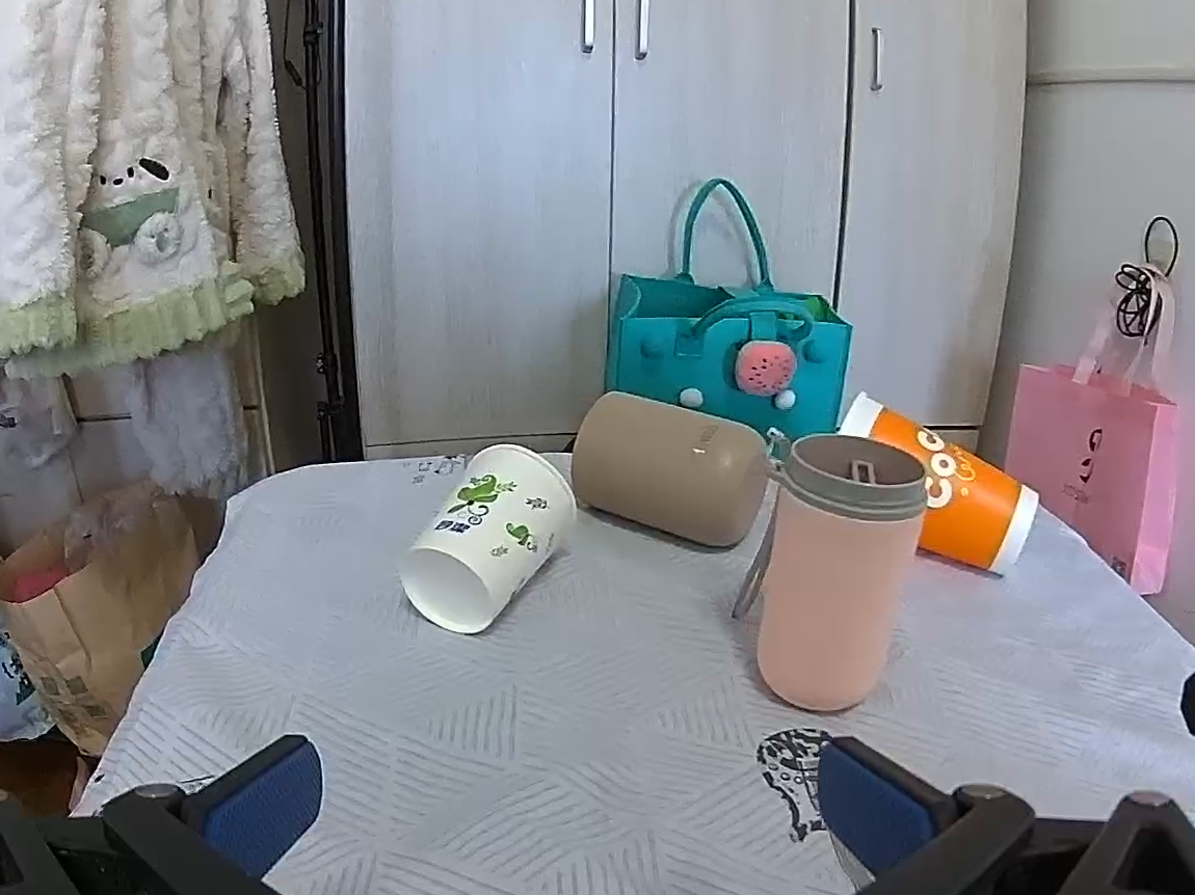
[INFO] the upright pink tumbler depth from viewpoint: 29.8 centimetres.
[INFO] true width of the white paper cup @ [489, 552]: 5.8 centimetres.
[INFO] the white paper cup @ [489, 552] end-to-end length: 10.2 centimetres.
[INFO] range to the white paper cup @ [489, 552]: 36.6 centimetres.
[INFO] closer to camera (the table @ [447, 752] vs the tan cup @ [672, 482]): The table.
